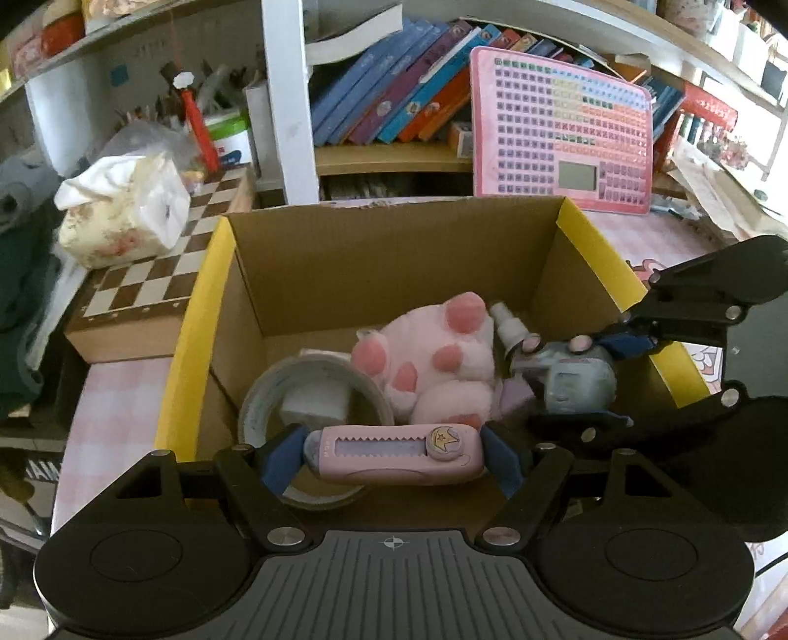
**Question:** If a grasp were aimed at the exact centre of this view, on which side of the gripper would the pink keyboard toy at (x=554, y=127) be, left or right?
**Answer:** right

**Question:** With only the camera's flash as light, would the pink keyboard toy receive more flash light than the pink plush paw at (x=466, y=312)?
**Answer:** no

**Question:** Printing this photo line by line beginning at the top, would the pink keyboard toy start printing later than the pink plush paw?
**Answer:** no

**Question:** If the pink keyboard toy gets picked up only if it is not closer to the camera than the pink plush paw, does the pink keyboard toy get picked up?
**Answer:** yes

